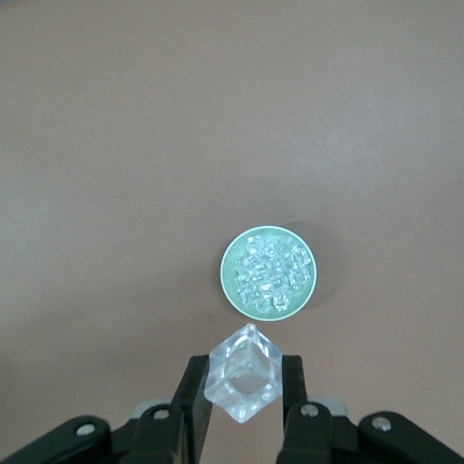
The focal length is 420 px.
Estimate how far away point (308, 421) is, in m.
0.11
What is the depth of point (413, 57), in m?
0.61
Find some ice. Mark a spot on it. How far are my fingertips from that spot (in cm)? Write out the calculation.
Where the fingertips would meet: at (245, 378), depth ≈ 16.4 cm
Ice: at (270, 272), depth ≈ 60.2 cm
Ahead = object depth − fingertip depth = 60.2 − 16.4 = 43.8 cm
Right of the fingertips ≈ 0.8 cm
Down from the fingertips ≈ 0.7 cm
Straight-line distance = √(ahead² + right² + down²) = √(43.8² + 0.8² + 0.7²) = 43.8 cm
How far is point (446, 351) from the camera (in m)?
0.64
